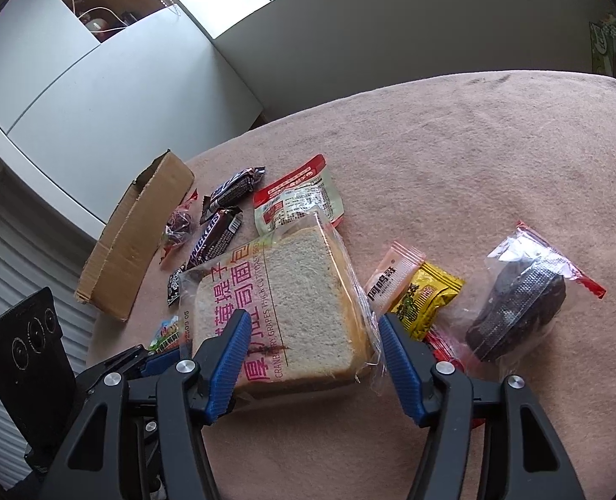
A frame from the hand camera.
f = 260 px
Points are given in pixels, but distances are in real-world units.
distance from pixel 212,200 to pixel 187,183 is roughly 14.3 cm
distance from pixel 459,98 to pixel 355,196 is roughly 14.7 cm
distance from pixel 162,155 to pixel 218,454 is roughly 40.9 cm
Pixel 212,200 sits 26.3 cm from the camera.
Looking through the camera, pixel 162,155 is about 35.5 cm away.
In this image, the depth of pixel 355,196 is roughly 18.5 cm.
